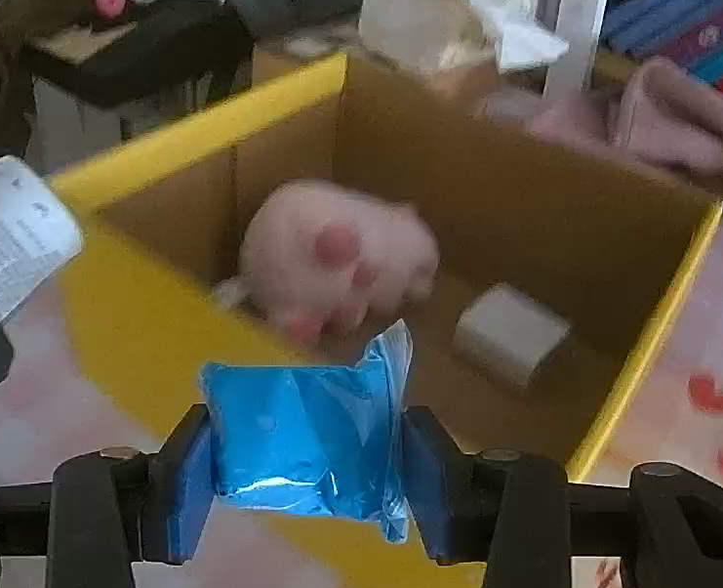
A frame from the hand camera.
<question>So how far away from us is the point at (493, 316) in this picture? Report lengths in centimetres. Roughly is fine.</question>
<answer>The point at (493, 316) sits about 39 cm away.</answer>
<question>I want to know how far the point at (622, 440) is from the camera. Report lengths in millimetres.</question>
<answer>It's roughly 366 mm from the lens.</answer>
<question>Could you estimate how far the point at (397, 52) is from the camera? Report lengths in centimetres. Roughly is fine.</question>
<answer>About 57 cm from the camera.</answer>
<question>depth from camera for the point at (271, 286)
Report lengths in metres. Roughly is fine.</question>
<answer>I'd estimate 0.37 m.</answer>
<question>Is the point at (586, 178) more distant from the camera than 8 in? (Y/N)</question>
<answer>Y</answer>
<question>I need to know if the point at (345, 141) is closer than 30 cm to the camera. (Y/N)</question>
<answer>N</answer>
